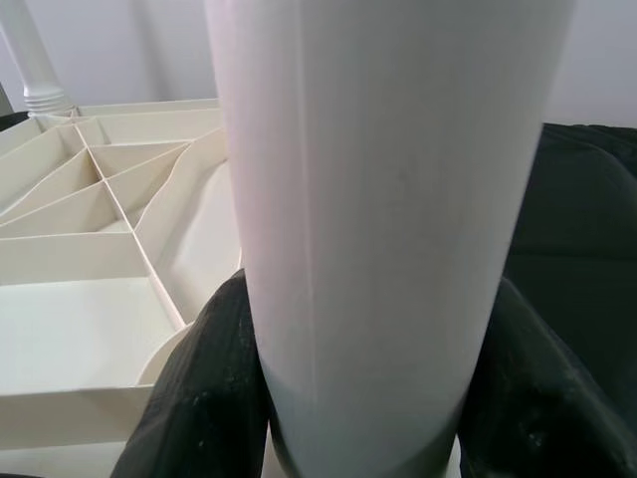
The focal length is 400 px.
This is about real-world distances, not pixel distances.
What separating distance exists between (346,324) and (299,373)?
0.01m

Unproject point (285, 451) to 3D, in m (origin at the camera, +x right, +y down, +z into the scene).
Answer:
(-0.005, 0.037, 0.067)

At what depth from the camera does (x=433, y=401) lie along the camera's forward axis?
57 millimetres

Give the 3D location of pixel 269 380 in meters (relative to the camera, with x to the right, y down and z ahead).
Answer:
(-0.008, 0.023, 0.063)

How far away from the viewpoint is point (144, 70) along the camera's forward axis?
0.57 metres

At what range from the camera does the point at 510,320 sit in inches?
2.39

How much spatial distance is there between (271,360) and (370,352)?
17 mm

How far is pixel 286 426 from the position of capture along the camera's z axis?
0.211 ft

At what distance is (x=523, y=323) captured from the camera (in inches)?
2.37

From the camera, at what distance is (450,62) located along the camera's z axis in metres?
0.05

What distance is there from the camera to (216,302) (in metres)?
0.07

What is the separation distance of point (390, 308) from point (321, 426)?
0.92 inches

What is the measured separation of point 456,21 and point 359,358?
0.04 meters

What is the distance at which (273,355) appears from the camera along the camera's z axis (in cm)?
6.0

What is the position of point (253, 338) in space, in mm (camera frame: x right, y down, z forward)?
(-10, 17, 62)

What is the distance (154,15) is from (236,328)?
1.978 ft

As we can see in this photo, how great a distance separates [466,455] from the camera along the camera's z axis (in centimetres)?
6.2
